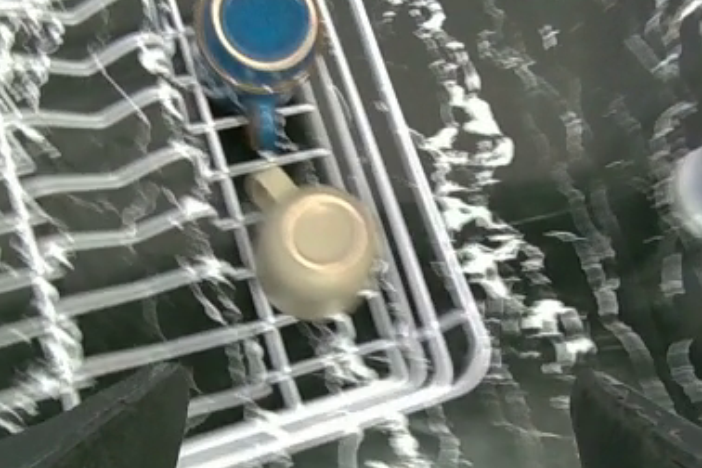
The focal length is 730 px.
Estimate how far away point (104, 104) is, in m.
0.432
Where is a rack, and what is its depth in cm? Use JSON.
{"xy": [25, 221], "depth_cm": 40.8}
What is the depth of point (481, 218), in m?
0.460
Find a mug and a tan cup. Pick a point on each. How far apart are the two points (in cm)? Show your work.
Mug: pixel (257, 21), depth ≈ 34.8 cm
Tan cup: pixel (318, 240), depth ≈ 35.6 cm
Difference across the image ≈ 10.9 cm
Depth difference = 35.6 − 34.8 = 0.8 cm
Distance = √(difference across the image² + depth difference²) = √(10.9² + 0.8²) = 10.9 cm
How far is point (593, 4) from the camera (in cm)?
51.1
